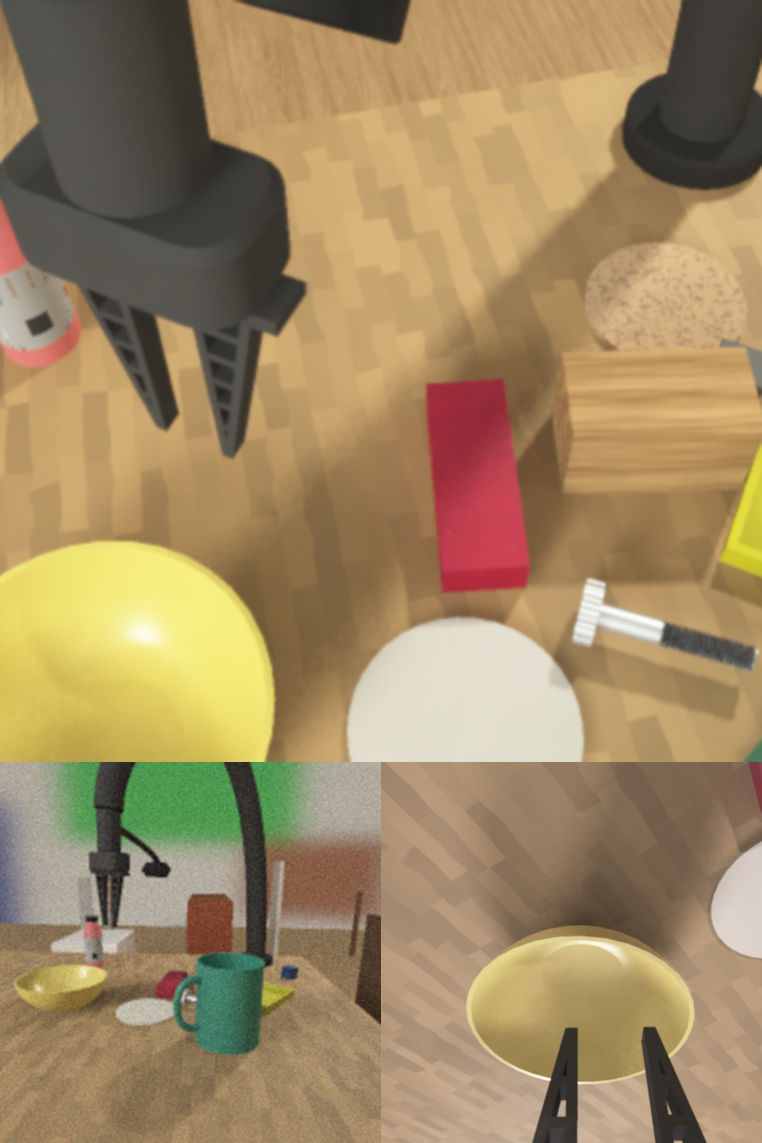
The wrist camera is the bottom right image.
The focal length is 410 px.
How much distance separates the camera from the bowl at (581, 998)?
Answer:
I'd say 32.1 centimeters.
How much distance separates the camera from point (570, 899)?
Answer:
I'd say 26.5 centimeters.
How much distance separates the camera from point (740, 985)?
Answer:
I'd say 30.8 centimeters.
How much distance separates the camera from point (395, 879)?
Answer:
I'd say 26.3 centimeters.
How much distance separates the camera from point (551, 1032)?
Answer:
I'd say 32.7 centimeters.
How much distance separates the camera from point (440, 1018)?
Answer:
I'd say 35.2 centimeters.
